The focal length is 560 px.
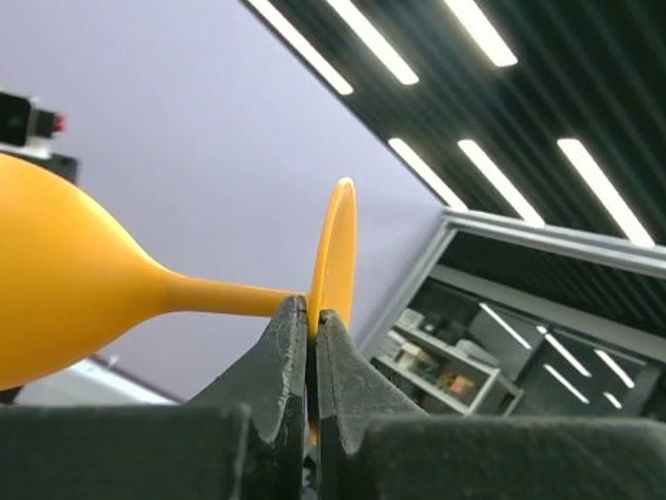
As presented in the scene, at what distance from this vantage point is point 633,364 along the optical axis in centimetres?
416.7

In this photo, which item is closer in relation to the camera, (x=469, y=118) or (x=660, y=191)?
(x=660, y=191)

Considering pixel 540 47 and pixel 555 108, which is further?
pixel 555 108

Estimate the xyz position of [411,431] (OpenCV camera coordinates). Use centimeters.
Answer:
(0.5, 1.1, 3.4)

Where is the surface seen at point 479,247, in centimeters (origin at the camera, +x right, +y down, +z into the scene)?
(122.8, -2.5, 476.4)

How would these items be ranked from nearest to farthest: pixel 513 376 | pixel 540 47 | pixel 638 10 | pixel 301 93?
pixel 301 93
pixel 638 10
pixel 540 47
pixel 513 376

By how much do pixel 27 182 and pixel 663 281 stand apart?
151.84 inches

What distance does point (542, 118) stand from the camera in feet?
8.791

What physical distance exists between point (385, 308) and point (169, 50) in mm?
563

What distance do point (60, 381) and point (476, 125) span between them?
2.936 m

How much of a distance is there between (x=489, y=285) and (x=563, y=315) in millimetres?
737

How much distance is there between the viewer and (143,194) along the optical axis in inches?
31.17

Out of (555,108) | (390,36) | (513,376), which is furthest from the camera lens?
(513,376)

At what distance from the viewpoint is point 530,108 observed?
2658 mm

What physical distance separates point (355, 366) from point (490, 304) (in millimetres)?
5144

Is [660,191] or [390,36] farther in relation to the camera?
[390,36]

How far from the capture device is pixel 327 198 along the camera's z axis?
0.934m

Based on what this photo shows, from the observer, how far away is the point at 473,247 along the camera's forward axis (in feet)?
15.856

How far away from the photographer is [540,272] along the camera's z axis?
4.420 metres

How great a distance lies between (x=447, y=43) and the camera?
2638 millimetres

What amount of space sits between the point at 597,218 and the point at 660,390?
67.20 inches

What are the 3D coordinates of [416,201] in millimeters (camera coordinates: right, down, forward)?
(150, -89, 1023)

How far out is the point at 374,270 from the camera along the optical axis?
100.7 cm
